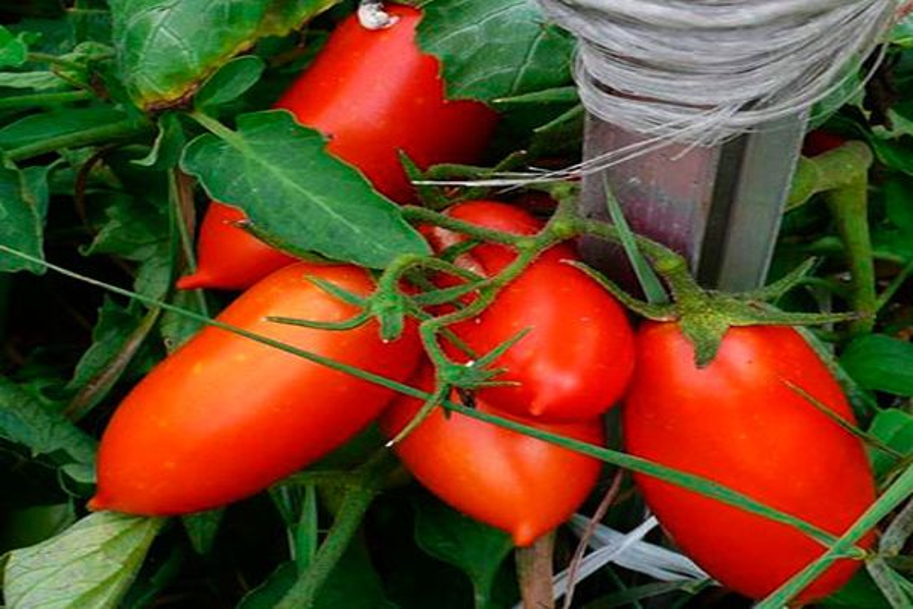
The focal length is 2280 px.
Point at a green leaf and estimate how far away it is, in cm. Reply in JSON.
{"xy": [300, 191], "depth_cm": 45.2}
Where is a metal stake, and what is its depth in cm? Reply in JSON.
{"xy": [699, 198], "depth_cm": 44.5}
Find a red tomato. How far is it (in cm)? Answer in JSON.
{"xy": [248, 401], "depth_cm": 44.6}
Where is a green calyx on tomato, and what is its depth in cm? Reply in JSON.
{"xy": [715, 308], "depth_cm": 44.3}
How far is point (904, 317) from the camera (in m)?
0.544
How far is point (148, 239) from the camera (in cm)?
53.7
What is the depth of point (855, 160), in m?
0.491
